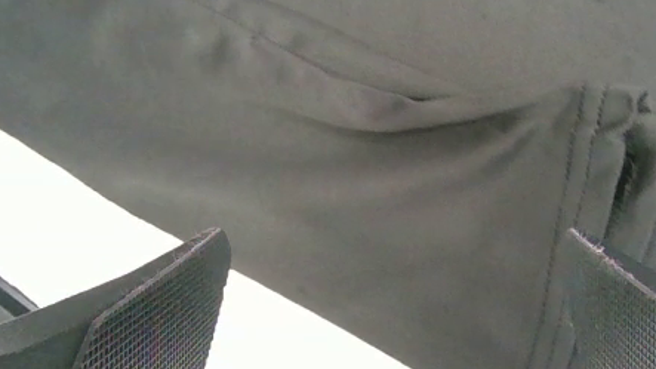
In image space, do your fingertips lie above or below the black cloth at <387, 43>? Below
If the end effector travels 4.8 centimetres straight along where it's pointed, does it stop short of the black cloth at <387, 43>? Yes
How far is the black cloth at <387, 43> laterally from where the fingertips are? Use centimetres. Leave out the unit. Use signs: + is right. -0.3
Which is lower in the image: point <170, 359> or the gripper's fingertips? Point <170, 359>
